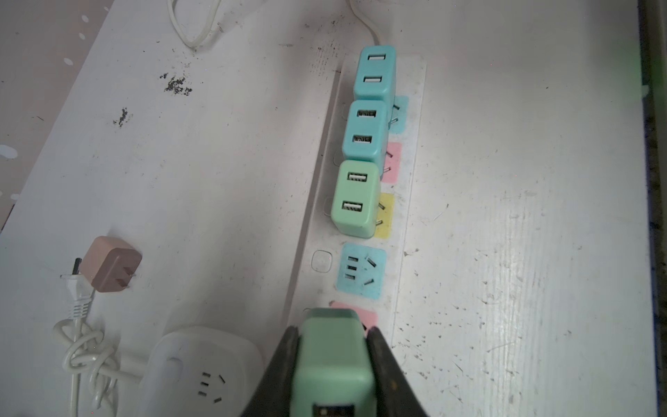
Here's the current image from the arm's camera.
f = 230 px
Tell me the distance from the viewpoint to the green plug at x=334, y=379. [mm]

~68mm

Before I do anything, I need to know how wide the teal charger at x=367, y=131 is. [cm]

~2.9cm

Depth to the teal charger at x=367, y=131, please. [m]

~0.154m

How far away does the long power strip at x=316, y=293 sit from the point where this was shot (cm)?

~18.1cm

